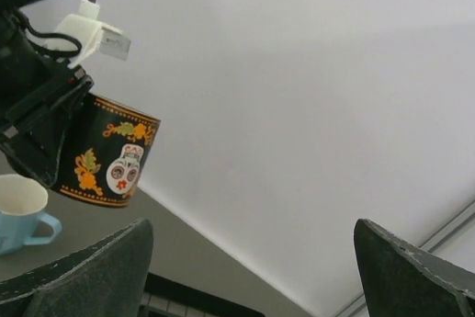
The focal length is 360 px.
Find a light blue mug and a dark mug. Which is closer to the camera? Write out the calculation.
Light blue mug: at (14, 199), depth: about 52.0 cm
Dark mug: at (109, 140), depth: about 37.3 cm
Depths: 37.3 < 52.0
Closer to the camera: dark mug
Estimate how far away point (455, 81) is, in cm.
64.5
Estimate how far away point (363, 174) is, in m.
0.749
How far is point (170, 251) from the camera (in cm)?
76.4
